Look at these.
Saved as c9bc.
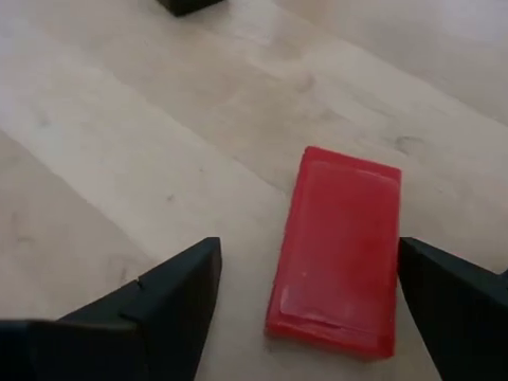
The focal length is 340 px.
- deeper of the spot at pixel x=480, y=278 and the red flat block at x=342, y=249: the red flat block at x=342, y=249
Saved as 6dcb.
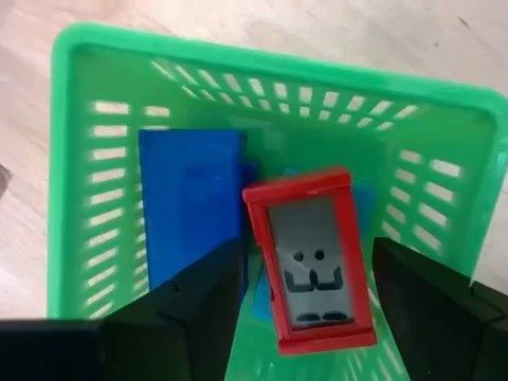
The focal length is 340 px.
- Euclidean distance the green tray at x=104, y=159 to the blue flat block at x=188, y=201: 30 mm
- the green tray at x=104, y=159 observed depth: 112 mm
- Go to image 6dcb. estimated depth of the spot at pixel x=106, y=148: 112 mm
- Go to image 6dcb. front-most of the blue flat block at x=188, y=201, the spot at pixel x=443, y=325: the spot at pixel x=443, y=325
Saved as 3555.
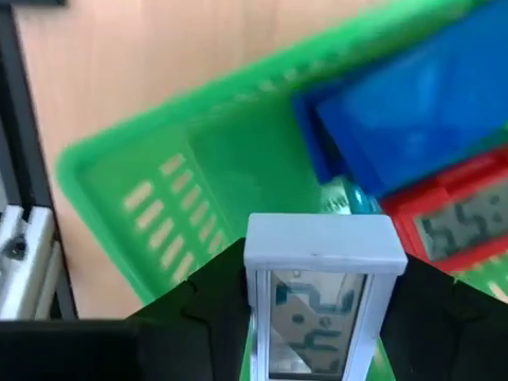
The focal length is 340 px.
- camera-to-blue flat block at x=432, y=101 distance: 96 mm
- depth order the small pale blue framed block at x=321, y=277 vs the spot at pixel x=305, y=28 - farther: the spot at pixel x=305, y=28
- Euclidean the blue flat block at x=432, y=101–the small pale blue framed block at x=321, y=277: 62 mm
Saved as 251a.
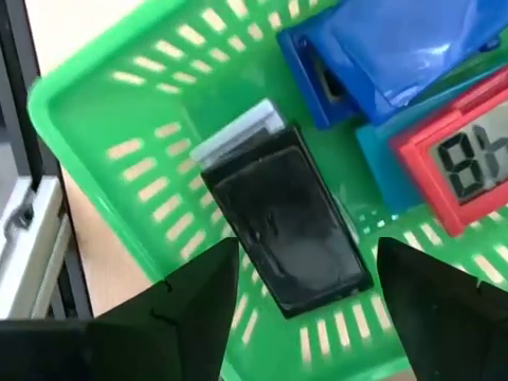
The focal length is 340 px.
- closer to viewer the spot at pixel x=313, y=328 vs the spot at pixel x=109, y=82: the spot at pixel x=109, y=82
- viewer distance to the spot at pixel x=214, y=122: 132 mm
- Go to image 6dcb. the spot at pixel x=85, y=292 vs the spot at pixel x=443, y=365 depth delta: 49 mm
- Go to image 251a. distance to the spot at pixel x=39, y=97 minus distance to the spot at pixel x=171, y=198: -31 mm
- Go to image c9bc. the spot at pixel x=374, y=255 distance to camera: 100 mm
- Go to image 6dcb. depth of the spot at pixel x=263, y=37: 138 mm
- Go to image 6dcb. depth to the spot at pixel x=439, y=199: 100 mm
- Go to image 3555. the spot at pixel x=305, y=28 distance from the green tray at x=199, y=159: 62 mm
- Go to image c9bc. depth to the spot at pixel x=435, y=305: 81 mm
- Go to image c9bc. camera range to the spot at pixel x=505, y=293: 64 mm
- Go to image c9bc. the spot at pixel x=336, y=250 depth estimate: 101 mm
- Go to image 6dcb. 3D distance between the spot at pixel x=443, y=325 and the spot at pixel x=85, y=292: 106 mm
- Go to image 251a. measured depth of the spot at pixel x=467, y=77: 102 mm
